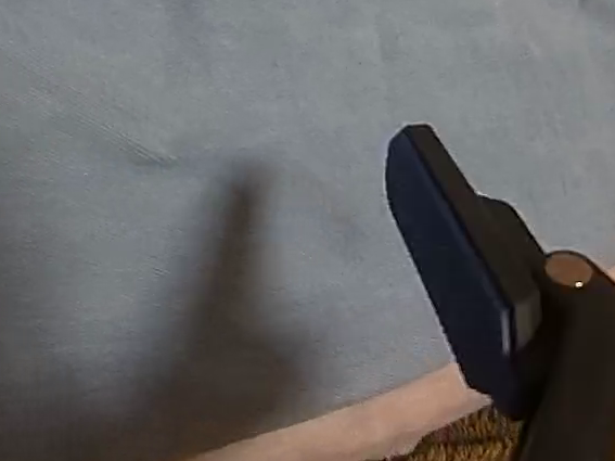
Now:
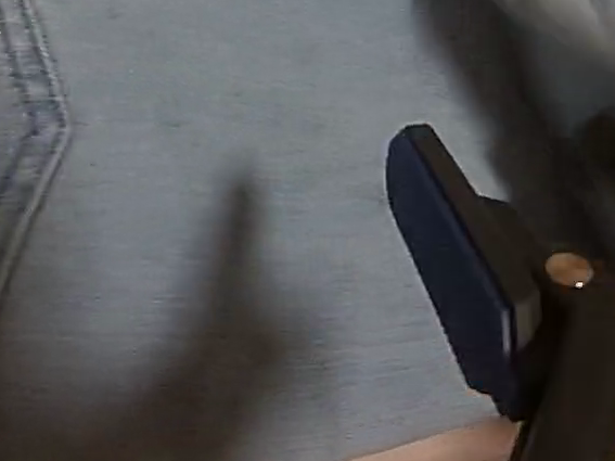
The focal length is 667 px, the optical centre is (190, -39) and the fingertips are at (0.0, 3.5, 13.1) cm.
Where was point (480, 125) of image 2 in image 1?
[271, 59]
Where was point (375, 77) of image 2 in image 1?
[121, 12]
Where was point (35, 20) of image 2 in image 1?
out of view
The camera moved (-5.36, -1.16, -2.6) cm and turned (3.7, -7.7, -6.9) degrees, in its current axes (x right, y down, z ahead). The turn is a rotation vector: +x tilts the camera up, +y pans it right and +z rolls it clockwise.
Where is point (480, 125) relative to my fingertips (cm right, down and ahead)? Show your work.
Match in image 1: (271, 59)
Lens distortion: too large to triangulate
Depth by eye: about 19.6 cm
Right of the camera: about 9.3 cm
Down from the camera: about 5.3 cm
Offset = (right, down, depth) - fingertips = (9.3, 5.3, 19.6) - (0.0, 3.5, 13.1) = (9.3, 1.8, 6.5) cm
Between the fingers? no
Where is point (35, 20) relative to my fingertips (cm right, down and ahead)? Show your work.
Match in image 1: out of view, so can't triangulate
Depth by eye: about 15.4 cm
Right of the camera = (x - centre x) * depth / focal length = (35 - 190) * 15.4 / 667 = -3.6 cm
Down from the camera = (y - centre y) * depth / focal length = (20 - (-39)) * 15.4 / 667 = 1.4 cm
Offset = (right, down, depth) - fingertips = (-3.6, 1.4, 15.4) - (0.0, 3.5, 13.1) = (-3.6, -2.1, 2.3) cm
Between the fingers? no
